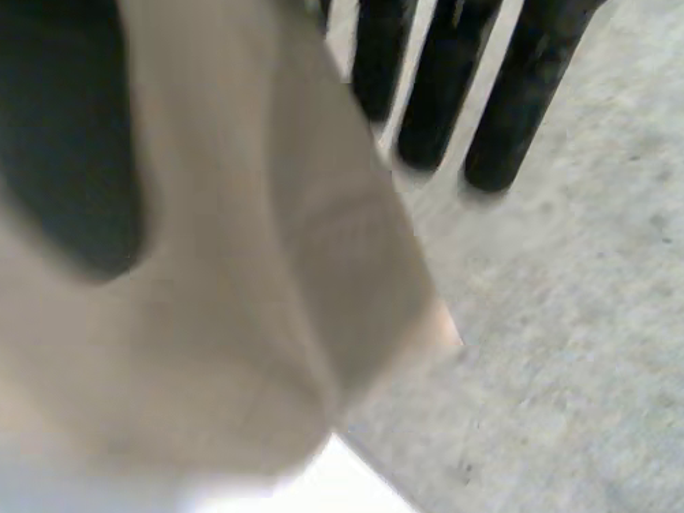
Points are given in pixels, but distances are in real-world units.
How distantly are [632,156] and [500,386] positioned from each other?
278 mm

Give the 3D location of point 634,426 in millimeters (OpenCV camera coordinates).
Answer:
(286, 167, 557)

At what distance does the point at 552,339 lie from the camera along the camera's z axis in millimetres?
586

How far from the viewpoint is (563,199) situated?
1.940 ft

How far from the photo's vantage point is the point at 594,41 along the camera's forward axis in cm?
59.1

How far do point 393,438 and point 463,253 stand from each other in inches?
8.92

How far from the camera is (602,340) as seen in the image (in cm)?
57.1

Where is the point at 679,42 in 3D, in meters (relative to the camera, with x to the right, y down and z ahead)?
(0.345, -0.220, 0.565)

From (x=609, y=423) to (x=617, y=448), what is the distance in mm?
24

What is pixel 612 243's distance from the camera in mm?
574

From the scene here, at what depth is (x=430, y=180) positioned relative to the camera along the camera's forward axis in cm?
63.8

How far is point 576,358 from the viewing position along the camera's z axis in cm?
57.7

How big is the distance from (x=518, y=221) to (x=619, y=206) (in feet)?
0.324

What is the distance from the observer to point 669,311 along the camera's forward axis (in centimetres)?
55.4

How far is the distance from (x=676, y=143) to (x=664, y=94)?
0.053 meters

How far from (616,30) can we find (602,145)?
126 millimetres

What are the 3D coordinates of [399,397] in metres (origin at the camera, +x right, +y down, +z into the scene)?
(0.065, 0.162, 0.633)

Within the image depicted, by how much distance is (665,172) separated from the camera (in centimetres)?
56.2
